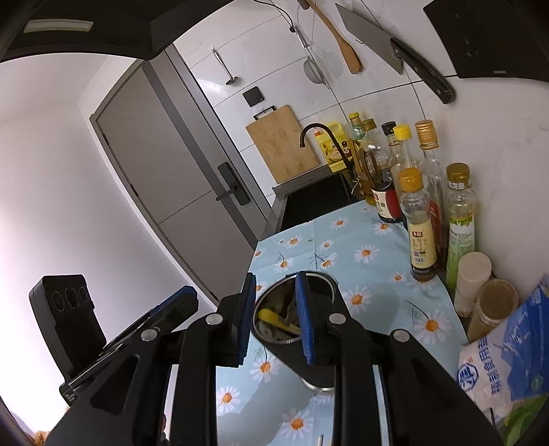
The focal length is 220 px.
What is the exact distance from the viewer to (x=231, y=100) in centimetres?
99.0

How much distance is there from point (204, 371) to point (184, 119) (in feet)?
4.331

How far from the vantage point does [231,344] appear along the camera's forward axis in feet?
0.219

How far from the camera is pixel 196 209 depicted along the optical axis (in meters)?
1.361

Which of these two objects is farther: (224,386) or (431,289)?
(224,386)

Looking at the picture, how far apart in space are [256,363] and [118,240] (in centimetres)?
139.3

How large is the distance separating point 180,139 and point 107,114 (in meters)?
0.727

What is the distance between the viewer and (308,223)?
0.717 m

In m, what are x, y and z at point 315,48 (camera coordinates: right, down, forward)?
(0.169, -0.729, 0.660)

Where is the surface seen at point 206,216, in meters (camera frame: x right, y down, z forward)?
(-0.453, -0.043, 1.380)

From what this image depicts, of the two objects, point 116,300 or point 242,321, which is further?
point 116,300

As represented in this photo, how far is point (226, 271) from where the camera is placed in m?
1.596

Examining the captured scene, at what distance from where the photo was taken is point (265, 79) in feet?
3.009

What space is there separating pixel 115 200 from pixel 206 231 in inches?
30.28

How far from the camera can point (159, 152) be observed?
3.921ft

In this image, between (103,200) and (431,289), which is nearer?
(431,289)

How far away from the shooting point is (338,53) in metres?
0.474

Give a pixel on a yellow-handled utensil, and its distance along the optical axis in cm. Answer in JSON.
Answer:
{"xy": [277, 321], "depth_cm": 24.4}
